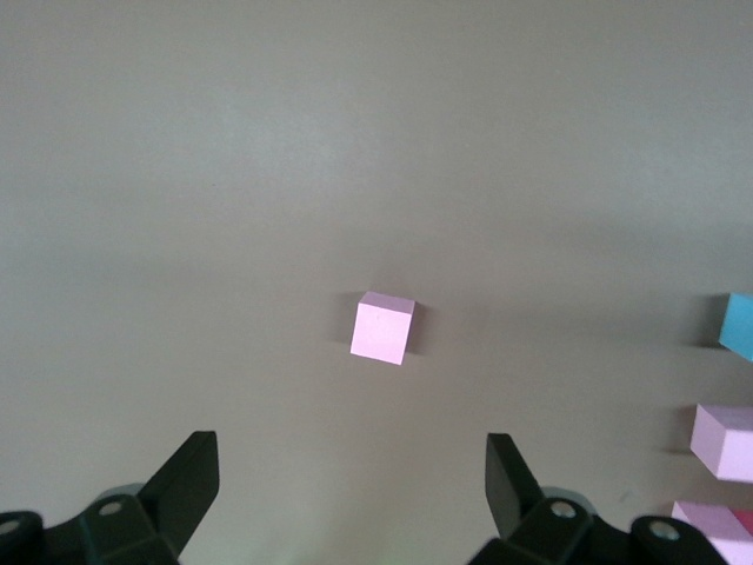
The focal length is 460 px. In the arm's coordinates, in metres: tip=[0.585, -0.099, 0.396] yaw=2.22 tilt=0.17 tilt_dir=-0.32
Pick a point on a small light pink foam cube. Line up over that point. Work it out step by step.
Small light pink foam cube: at (382, 318)
Spot straight below the gripper: (419, 277)
Offset right in the picture: about -0.037 m
Offset up in the picture: about -0.037 m
Picture right, in the arm's axes = (cos(yaw), sin(yaw)) = (cos(2.22), sin(2.22)) = (-0.605, 0.797)
Picture up, in the arm's axes = (-sin(yaw), cos(yaw)) = (-0.797, -0.605)
Move = offset right * picture right + offset up * picture up = -0.037 * (-0.605, 0.797) + (-0.037) * (-0.797, -0.605) = (0.052, -0.007) m
Goal = tip + move = (0.585, -0.099) + (0.052, -0.007) = (0.637, -0.106) m
Length of the move = sqrt(0.052^2 + (-0.007)^2) = 0.052 m
Lined up before the move (within 0.02 m)? 0.052 >= 0.02, so no
